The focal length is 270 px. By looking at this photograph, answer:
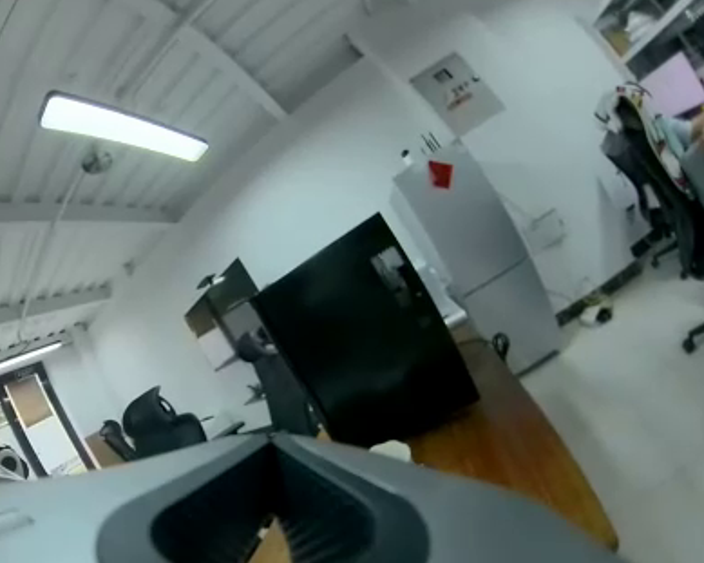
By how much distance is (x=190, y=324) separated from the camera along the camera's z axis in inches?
98.48

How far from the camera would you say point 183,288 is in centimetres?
265.9

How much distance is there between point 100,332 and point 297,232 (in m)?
3.63

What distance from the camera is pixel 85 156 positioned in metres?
1.05

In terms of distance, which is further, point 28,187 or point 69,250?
point 69,250

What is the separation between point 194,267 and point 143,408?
2.21 m

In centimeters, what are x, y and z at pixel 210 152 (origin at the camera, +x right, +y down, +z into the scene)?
(-128.7, -129.2, 227.7)

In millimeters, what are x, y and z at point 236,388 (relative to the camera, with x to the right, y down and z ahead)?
(-1200, 1156, 2580)

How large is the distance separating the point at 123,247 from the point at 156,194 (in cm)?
92.3

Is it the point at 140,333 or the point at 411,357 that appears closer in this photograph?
the point at 411,357

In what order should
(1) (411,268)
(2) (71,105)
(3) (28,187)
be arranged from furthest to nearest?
1. (3) (28,187)
2. (2) (71,105)
3. (1) (411,268)

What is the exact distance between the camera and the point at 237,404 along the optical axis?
2.58 metres

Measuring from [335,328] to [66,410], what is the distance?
15.862ft

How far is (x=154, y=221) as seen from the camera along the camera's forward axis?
2.34 m

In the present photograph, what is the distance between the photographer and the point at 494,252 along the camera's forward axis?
5.608ft

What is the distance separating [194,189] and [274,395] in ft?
8.01

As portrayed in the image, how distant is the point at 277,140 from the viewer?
2.39 metres

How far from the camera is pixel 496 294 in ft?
5.68

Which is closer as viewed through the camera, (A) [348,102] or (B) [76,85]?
(B) [76,85]

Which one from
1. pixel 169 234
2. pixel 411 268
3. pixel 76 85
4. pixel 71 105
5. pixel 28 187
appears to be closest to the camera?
pixel 411 268

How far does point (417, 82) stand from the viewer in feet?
6.52

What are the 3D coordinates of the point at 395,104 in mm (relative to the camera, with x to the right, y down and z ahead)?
(428, -1471, 2168)

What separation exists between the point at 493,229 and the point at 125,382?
473.5 centimetres
